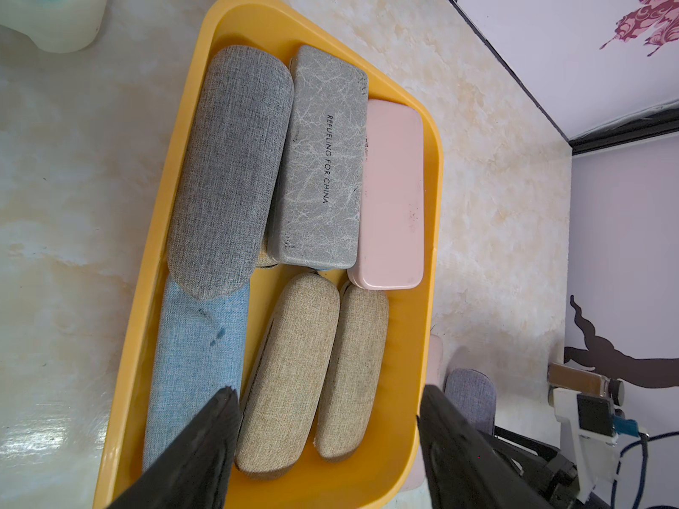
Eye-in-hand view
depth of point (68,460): 18 centimetres
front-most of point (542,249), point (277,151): point (277,151)
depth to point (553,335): 63 centimetres
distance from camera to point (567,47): 55 centimetres
